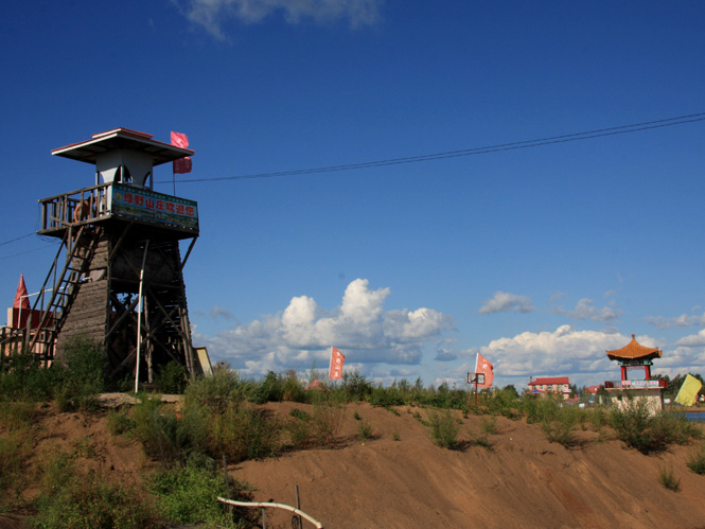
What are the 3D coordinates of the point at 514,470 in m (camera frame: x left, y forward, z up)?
(-5.07, 21.28, -6.43)

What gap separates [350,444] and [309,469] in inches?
113

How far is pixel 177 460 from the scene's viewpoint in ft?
53.9

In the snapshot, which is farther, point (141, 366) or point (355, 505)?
point (141, 366)

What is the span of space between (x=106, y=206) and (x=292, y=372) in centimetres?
916

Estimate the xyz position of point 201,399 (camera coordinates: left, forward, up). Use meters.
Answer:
(4.38, 19.73, -3.92)

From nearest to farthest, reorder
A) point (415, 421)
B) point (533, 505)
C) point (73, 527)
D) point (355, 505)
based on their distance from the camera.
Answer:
point (73, 527)
point (355, 505)
point (533, 505)
point (415, 421)

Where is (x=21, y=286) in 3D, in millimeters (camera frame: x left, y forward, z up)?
(13910, 28408, -937)

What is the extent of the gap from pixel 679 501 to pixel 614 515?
11.3 ft

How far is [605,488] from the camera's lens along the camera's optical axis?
2201 cm

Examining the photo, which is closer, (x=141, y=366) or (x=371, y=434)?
(x=371, y=434)

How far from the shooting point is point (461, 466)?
66.4ft

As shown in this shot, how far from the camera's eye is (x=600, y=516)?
20.3m

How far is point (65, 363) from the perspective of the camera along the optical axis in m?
23.8

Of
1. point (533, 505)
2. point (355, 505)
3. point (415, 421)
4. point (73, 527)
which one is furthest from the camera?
point (415, 421)

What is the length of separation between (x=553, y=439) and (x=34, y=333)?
1947 cm

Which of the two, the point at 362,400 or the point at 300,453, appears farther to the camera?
the point at 362,400

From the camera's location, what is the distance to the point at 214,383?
20369 millimetres

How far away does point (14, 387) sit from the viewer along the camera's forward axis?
2012 cm

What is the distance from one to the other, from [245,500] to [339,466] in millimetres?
3184

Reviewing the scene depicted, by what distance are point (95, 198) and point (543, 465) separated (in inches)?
728

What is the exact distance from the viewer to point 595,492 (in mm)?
21476

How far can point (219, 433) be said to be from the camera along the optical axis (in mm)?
17519
